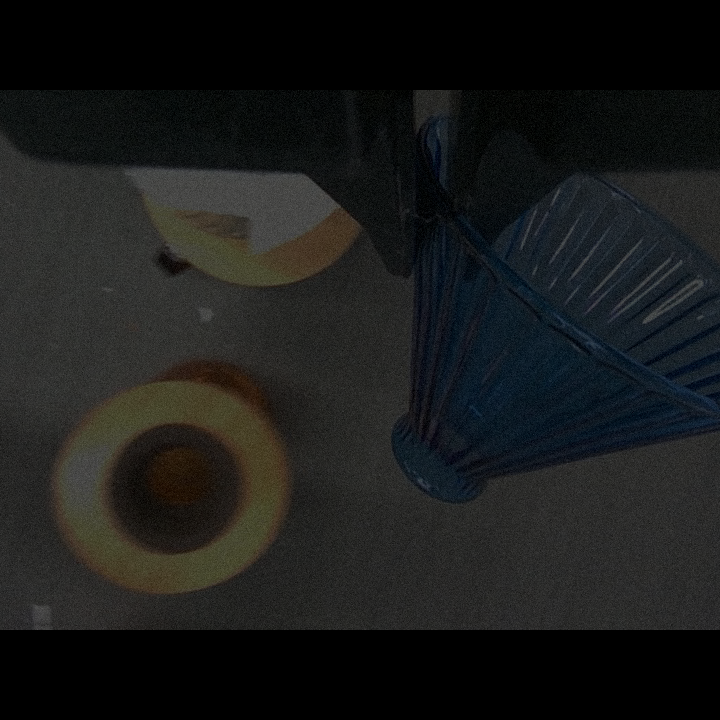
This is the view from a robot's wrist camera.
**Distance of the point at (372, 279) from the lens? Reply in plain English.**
Approximately 16.9 inches.

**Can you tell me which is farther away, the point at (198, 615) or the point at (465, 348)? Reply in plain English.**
The point at (198, 615) sits farther back.

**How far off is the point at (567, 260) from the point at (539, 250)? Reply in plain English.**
0.3 inches

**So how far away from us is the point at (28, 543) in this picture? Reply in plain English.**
Around 16.7 inches.

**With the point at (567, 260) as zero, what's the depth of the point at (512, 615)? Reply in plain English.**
12.1 inches farther.

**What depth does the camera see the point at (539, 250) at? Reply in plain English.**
Depth: 6.3 inches.

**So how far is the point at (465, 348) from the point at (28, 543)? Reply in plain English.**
Somewhere around 15.9 inches.

